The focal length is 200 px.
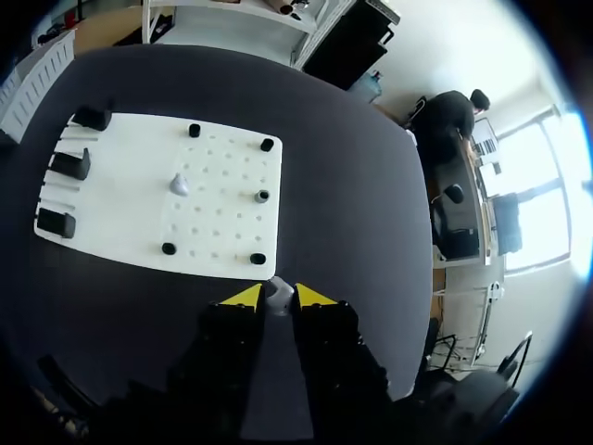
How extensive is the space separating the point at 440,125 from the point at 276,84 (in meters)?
1.74

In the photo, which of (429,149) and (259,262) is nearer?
(259,262)

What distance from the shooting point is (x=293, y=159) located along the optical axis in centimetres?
22.9

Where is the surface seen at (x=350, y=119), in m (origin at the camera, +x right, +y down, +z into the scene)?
(0.116, -0.172, 0.303)

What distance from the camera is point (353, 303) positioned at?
0.22 meters

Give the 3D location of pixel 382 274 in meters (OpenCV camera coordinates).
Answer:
(0.143, 0.086, 0.254)

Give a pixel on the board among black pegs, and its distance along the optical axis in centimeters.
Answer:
(261, 197), 19.3 centimeters

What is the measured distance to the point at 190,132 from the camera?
0.17m

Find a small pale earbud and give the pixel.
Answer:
(279, 295)

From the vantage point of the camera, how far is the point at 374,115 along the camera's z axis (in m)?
0.35

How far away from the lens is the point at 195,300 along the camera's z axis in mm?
153

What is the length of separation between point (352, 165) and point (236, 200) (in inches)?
7.11

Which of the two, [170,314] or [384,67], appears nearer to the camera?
[170,314]

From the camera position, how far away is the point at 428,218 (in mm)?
356

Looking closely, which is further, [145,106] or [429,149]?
[429,149]

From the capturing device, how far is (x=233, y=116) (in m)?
0.21

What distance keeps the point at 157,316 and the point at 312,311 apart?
0.15 metres

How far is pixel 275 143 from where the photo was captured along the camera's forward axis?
218mm

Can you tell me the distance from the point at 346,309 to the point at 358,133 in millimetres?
303
